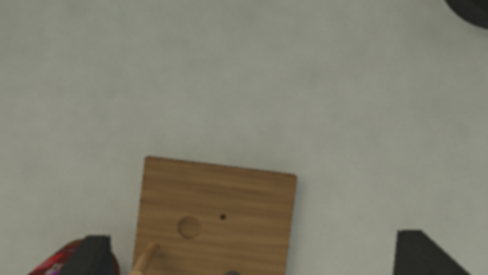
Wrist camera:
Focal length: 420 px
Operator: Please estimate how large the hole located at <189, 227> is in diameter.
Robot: 0.017 meters
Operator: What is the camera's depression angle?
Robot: 86°
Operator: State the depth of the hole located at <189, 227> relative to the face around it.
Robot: 0.004 meters
